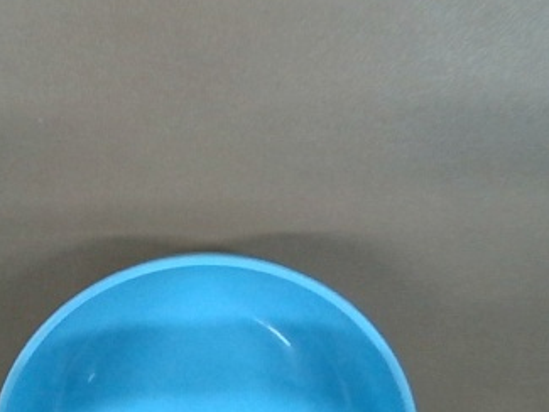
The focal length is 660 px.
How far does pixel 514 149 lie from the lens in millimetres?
260

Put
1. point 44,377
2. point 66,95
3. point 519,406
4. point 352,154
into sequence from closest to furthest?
point 44,377, point 66,95, point 352,154, point 519,406

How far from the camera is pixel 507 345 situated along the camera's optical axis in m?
0.274

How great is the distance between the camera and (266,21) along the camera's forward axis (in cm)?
23.8

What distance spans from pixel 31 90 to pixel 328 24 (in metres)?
0.110

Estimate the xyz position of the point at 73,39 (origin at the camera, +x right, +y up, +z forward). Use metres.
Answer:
(-0.072, 0.060, 0.228)

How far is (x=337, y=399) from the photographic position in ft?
0.797

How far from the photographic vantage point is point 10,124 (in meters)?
0.229

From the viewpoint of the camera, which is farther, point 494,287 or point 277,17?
point 494,287

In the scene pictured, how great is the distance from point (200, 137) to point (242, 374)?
3.57 inches

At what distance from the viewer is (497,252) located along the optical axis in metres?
0.266

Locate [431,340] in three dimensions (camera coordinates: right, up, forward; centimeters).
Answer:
(6.1, -5.3, 26.9)

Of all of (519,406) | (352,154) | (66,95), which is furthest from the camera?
(519,406)

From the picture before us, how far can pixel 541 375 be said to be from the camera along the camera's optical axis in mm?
278

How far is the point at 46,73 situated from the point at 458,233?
16.6 cm

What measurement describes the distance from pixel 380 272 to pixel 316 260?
2.5 centimetres

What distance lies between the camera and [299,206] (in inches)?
9.90

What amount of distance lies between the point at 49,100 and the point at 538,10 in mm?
181

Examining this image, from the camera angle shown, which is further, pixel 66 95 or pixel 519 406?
pixel 519 406

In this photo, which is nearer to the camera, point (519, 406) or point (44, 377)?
point (44, 377)

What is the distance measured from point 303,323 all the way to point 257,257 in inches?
1.33

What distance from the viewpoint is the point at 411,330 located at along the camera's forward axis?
0.267 metres

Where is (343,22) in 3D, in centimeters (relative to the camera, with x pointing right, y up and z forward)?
(2.4, 6.6, 24.2)
